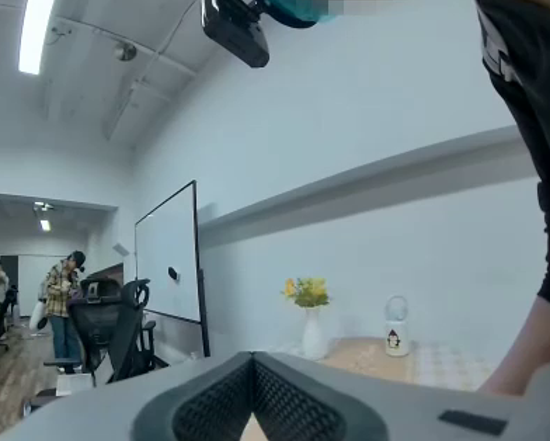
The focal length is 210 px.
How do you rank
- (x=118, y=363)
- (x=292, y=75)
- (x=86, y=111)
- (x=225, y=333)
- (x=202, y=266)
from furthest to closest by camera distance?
(x=86, y=111) > (x=202, y=266) > (x=225, y=333) > (x=292, y=75) > (x=118, y=363)

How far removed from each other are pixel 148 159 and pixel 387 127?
2507 millimetres

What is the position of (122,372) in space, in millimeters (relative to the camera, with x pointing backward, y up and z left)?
(-669, -692, 688)

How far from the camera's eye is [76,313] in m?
0.971

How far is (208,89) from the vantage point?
5.386 feet

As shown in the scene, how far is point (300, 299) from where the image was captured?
2.547ft

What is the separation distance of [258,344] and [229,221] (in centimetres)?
86.9

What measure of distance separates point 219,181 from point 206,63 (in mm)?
1307

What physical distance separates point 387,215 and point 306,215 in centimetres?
41.1

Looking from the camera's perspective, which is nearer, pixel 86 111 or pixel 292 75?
pixel 292 75

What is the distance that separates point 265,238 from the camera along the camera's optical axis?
1.297 metres

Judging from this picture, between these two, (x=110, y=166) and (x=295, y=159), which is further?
(x=110, y=166)

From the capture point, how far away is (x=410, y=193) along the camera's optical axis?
86.0 cm

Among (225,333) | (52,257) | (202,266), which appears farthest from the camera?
(52,257)

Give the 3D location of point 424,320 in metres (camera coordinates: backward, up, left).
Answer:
(-0.744, -0.396, -0.637)

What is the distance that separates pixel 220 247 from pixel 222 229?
13.9 centimetres

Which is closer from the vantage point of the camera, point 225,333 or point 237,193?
point 237,193

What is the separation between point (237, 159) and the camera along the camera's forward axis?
4.281 feet

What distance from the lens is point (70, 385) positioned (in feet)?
2.036

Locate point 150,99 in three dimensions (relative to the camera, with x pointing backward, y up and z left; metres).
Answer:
(-2.032, 1.432, 1.360)

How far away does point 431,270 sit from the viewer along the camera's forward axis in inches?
30.28

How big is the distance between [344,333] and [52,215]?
606.1 centimetres

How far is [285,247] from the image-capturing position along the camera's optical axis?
1.202 metres
